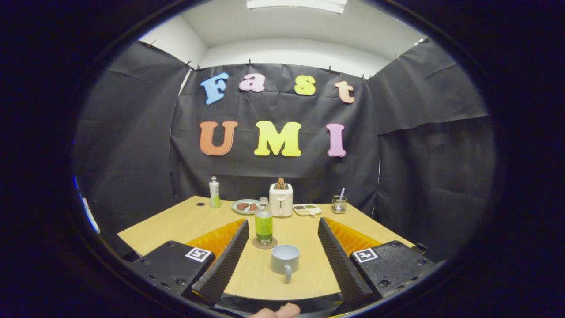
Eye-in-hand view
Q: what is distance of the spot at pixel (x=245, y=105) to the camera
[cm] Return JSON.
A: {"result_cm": 102.1}
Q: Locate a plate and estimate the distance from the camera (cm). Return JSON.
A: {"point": [246, 207], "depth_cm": 78.9}
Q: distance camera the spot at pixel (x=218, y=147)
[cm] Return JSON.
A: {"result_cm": 98.5}
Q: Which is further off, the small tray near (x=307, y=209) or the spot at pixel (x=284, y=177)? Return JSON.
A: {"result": "spot at pixel (x=284, y=177)"}
